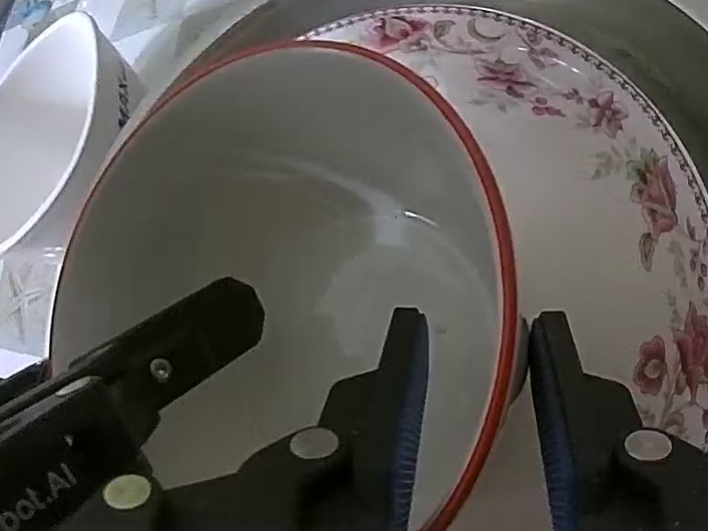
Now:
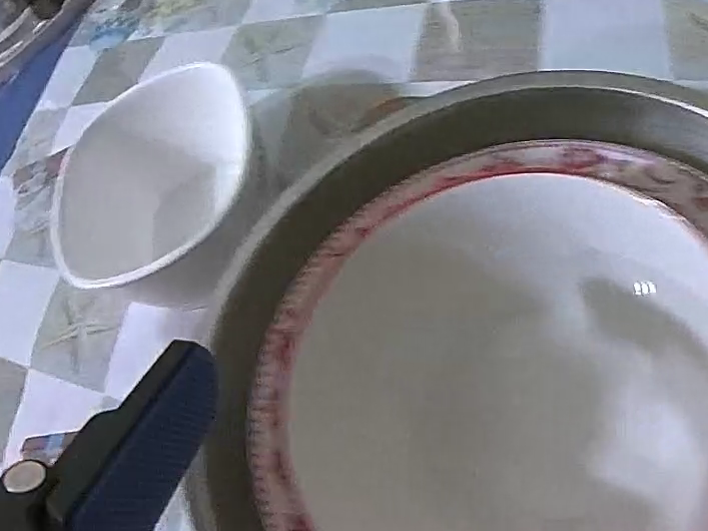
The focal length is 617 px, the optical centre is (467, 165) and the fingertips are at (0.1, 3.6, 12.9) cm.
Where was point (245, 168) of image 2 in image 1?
[97, 109]
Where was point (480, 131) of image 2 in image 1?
[302, 19]
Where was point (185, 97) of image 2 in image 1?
[56, 53]
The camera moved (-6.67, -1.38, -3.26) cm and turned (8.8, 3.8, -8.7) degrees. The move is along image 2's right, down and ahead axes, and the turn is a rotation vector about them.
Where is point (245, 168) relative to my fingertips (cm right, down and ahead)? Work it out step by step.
Same point in image 1: (97, 109)
Lens distortion: too large to triangulate
Depth by eye ≈ 22.7 cm
Right of the camera ≈ -8.6 cm
Down from the camera ≈ 0.1 cm
Offset = (right, down, depth) - fingertips = (-8.6, 0.1, 22.7) - (0.1, 3.6, 12.9) = (-8.7, -3.5, 9.8) cm
Would the fingertips close on that exact spot? no
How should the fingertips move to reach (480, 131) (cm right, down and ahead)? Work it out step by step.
Same point in image 1: (302, 19)
Lens distortion: small
With the camera's turn undone = (302, 19) rotated by (-8.8, -3.8, 8.7) degrees = (279, 88)
Disparity in x = 279 - 480 = -201 px
Pixels from centre = 279 - 467 = -188 px
Depth = (focal length · move right - pixels from centre · move ahead) / disparity = (617 · (-6.67) - (-188) · (-3.26)) / (-201) = (-4115.39 - 612.88) / (-201) = -4728.27 / (-201) = 23.5 cm
Right of the camera = (x - centre x) · depth / focal length = (480 - 467) · 23.5 / 617 = 0.5 cm
Down from the camera = (y - centre y) · depth / focal length = (131 - 165) · 23.5 / 617 = -1.3 cm
Offset = (right, down, depth) - fingertips = (0.5, -1.3, 23.5) - (0.1, 3.6, 12.9) = (0.4, -4.9, 10.6) cm
Would the fingertips close on that exact spot? no
